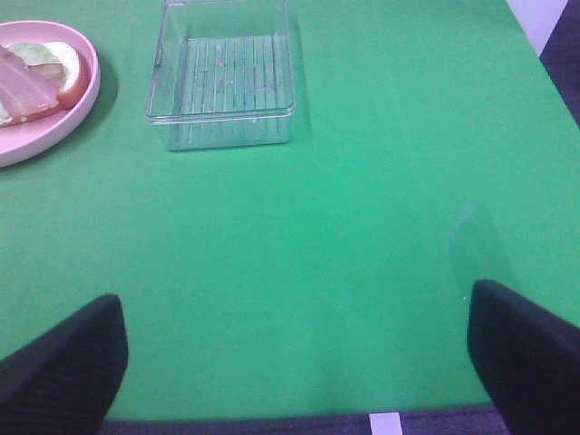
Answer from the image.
Operator: From where the camera sits, does the surface at column 243, row 201 lie nearer than the surface at column 434, row 333?
(1) No (2) Yes
Robot: (1) No
Operator: From the camera's point of view, which is nearer: the surface at column 484, row 166 or the surface at column 349, row 274?
(1) the surface at column 349, row 274 (2) the surface at column 484, row 166
Robot: (1) the surface at column 349, row 274
Operator: Need depth of the surface at column 539, row 387 from the camera.
(1) 161mm (2) 91mm
Robot: (2) 91mm
Operator: Estimate the camera's range to the surface at column 160, row 244.
(1) 202mm (2) 378mm
Robot: (2) 378mm
Operator: Could you estimate how far the surface at column 187, row 288 is from the camera?
(1) 355mm (2) 502mm
Robot: (1) 355mm
